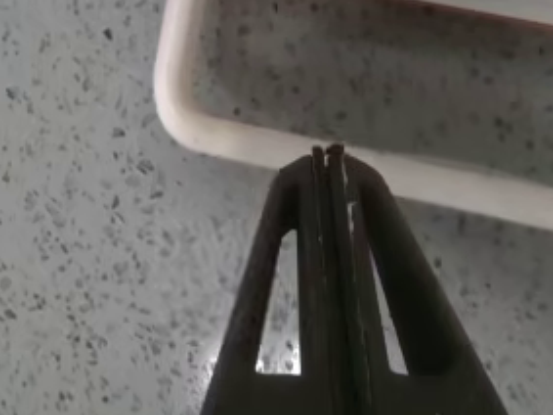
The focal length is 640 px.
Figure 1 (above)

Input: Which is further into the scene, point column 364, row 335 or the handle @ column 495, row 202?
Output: the handle @ column 495, row 202
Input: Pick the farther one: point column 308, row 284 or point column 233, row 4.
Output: point column 233, row 4
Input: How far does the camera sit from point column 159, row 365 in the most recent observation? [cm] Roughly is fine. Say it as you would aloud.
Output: twenty-one centimetres
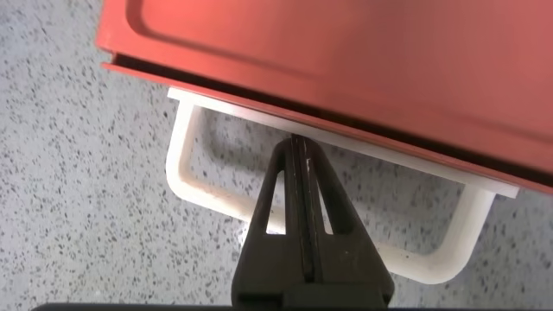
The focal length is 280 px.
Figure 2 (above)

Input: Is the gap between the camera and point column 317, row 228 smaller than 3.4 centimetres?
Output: no
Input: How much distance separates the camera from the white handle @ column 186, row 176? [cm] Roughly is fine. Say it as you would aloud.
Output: fourteen centimetres
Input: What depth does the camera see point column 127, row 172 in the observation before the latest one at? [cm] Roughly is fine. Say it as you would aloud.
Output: twenty-one centimetres
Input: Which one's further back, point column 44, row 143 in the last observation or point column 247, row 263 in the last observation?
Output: point column 44, row 143 in the last observation
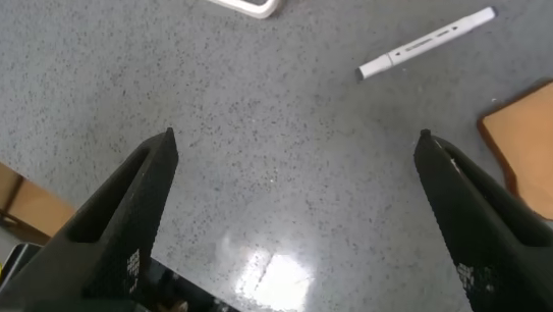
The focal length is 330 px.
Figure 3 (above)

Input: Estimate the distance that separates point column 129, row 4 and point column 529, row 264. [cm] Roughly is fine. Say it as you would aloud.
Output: forty-seven centimetres
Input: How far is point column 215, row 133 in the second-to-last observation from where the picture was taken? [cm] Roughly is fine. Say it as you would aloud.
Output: eighteen centimetres
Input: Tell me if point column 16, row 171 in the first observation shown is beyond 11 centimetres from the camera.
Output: yes
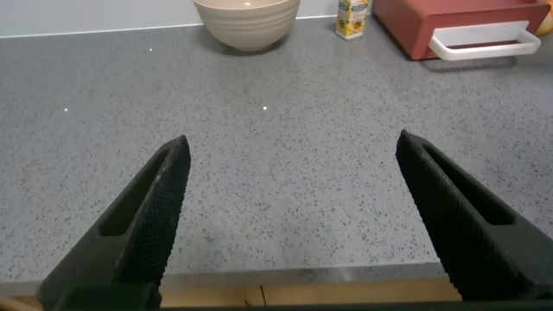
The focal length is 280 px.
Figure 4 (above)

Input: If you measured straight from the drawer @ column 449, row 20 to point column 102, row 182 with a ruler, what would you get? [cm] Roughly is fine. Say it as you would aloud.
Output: fifty-five centimetres
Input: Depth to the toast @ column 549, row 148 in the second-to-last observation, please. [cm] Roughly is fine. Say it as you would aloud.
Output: thirty-one centimetres
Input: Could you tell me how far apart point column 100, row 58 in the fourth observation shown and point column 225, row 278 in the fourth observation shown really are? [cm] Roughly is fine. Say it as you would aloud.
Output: fifty-two centimetres
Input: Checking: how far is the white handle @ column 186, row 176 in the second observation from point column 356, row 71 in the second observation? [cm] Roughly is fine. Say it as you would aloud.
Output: ten centimetres
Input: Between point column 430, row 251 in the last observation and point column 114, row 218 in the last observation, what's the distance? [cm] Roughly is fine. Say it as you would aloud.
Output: twenty-seven centimetres
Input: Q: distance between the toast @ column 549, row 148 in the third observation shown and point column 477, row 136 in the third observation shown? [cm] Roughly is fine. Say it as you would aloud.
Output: six centimetres
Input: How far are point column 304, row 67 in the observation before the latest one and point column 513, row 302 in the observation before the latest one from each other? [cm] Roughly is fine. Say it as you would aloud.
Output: thirty-three centimetres
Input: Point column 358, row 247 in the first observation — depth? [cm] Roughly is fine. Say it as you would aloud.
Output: nine centimetres
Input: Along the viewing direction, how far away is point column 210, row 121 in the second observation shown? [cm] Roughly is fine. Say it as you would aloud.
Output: eighteen centimetres
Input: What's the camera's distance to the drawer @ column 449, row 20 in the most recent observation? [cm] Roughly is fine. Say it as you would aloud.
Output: forty-three centimetres
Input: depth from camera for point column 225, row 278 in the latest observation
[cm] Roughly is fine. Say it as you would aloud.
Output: twenty-six centimetres
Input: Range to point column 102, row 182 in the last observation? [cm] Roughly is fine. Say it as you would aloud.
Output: thirty-three centimetres
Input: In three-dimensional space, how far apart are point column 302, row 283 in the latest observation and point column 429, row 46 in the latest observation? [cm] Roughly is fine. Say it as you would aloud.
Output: forty-two centimetres
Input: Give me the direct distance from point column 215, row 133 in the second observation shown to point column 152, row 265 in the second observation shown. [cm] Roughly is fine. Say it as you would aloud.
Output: eleven centimetres
